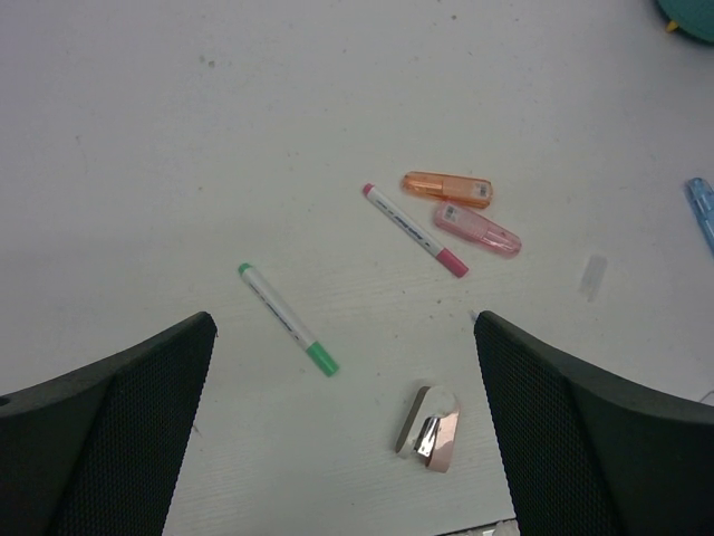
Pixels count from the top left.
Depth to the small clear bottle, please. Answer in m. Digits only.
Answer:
not found
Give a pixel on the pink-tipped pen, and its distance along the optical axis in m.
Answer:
(415, 229), 0.399 meters
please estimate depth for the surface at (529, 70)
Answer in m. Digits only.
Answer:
0.460
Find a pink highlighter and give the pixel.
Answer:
(479, 229)
